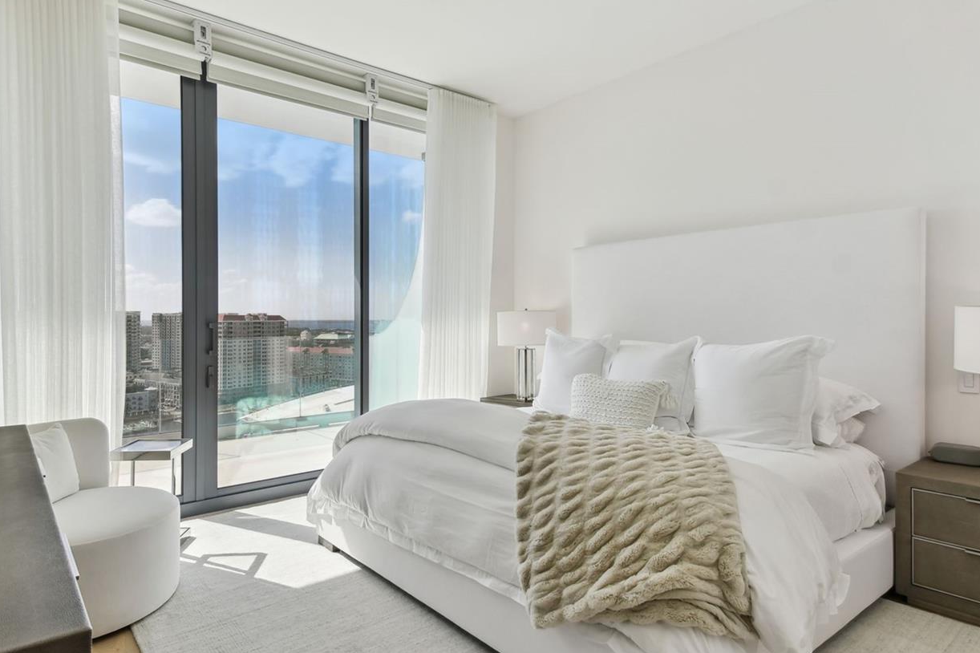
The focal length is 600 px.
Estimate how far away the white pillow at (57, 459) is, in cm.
236.5
